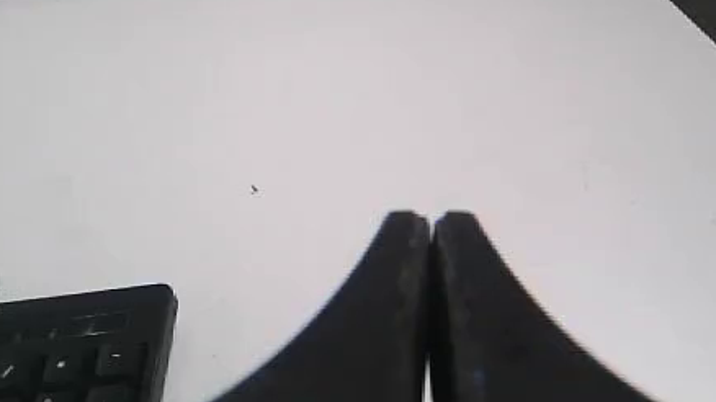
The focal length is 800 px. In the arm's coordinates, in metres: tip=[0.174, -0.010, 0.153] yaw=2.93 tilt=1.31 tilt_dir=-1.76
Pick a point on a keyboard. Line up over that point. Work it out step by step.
Keyboard: at (31, 397)
Where the gripper would land: below the picture
Error right in the picture ≈ -0.155 m
Error up in the picture ≈ 0.101 m
Picture right, in the arm's axes = (cos(yaw), sin(yaw)) = (cos(2.93), sin(2.93)) = (-0.978, 0.210)
Picture up, in the arm's axes = (-sin(yaw), cos(yaw)) = (-0.210, -0.978)
Move = error right × picture right + error up × picture up = -0.155 × (-0.978, 0.210) + 0.101 × (-0.210, -0.978) = (0.130, -0.131) m
Target = tip + move = (0.174, -0.010) + (0.130, -0.131) = (0.304, -0.141) m
Distance to move = √(0.130² + (-0.131)²) = 0.185 m
Already lined up (within 0.02 m)? 0.185 ≥ 0.02, so no
